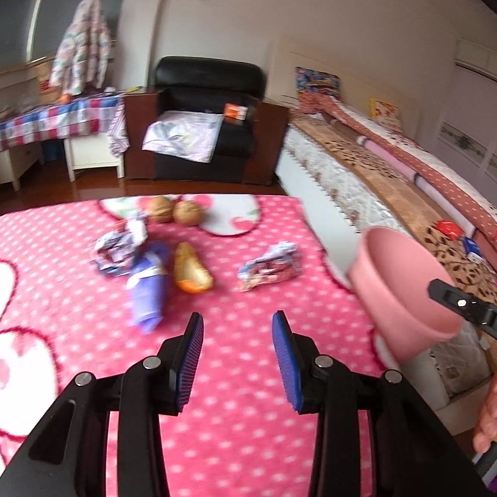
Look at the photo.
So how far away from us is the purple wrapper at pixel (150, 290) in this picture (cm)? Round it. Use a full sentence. In camera coordinates, the purple wrapper at pixel (150, 290) has a depth of 19 cm.
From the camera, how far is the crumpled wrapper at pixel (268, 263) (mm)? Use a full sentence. The depth of the crumpled wrapper at pixel (268, 263) is 258 mm.
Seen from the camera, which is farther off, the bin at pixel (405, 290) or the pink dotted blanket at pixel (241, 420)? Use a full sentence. Between the bin at pixel (405, 290) and the pink dotted blanket at pixel (241, 420), the more distant from the lens is the bin.
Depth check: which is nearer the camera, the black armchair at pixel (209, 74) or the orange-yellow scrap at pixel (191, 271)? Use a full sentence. Of the black armchair at pixel (209, 74) and the orange-yellow scrap at pixel (191, 271), the shallower in depth is the orange-yellow scrap.
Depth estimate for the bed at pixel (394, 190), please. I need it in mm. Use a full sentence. The bed at pixel (394, 190) sits 607 mm from the camera.
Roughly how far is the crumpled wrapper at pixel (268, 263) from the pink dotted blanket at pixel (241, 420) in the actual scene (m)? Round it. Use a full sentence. The segment joining the crumpled wrapper at pixel (268, 263) and the pink dotted blanket at pixel (241, 420) has a length of 0.16 m.
